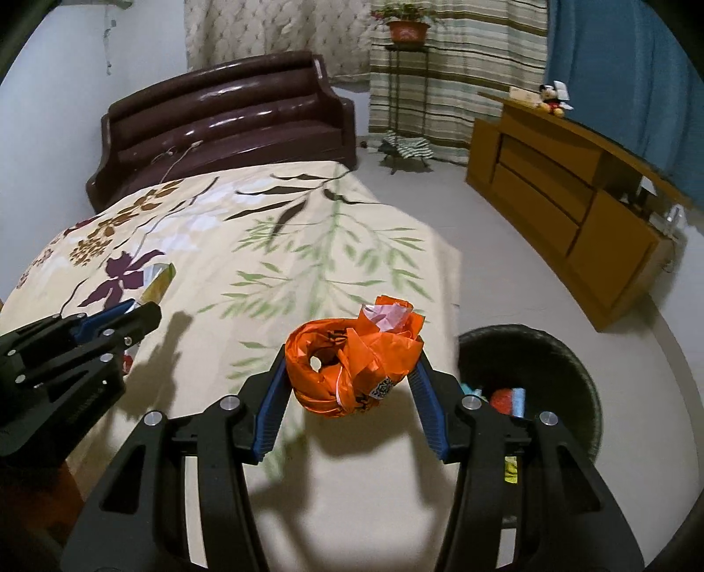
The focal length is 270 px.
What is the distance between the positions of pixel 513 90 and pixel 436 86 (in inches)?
29.05

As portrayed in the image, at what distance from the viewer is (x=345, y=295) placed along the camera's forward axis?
20.1cm

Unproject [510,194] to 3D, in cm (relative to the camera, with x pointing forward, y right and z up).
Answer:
(127.3, 88.1, 50.2)

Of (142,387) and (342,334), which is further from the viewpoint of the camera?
(142,387)

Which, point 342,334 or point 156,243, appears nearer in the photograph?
point 342,334

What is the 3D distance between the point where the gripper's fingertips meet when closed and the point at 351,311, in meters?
0.06

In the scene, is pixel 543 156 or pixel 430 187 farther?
pixel 430 187

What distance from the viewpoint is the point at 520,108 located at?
0.91m

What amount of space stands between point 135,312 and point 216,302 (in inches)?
3.14

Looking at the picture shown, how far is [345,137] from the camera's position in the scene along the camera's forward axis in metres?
1.64

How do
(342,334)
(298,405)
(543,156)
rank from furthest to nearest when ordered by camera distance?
1. (543,156)
2. (298,405)
3. (342,334)

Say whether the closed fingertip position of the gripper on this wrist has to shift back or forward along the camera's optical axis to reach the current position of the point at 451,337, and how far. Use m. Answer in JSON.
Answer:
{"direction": "forward", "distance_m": 0.053}

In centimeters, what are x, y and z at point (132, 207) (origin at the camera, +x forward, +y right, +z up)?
(39.5, -44.1, 15.5)

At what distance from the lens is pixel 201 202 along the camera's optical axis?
1.176 ft

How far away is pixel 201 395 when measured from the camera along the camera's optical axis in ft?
0.47

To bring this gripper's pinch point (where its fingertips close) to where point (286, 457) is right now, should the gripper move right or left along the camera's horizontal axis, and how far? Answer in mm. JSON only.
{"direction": "left", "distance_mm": 36}

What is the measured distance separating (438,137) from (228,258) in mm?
2101

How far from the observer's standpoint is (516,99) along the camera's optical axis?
1017 millimetres

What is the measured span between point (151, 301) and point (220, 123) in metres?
2.04

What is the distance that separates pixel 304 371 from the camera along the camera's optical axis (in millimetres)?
91

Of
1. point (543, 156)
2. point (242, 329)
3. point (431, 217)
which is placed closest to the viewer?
point (242, 329)

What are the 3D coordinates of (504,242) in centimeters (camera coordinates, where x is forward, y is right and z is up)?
(122.9, 78.1, 21.6)

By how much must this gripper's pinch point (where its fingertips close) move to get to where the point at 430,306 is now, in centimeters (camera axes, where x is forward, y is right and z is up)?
(6.2, 5.5, 2.1)

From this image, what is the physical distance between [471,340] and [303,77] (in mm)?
2269

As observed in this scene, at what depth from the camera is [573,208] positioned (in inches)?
33.35

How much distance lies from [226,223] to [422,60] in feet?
6.51

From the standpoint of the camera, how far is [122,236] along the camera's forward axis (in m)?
0.29
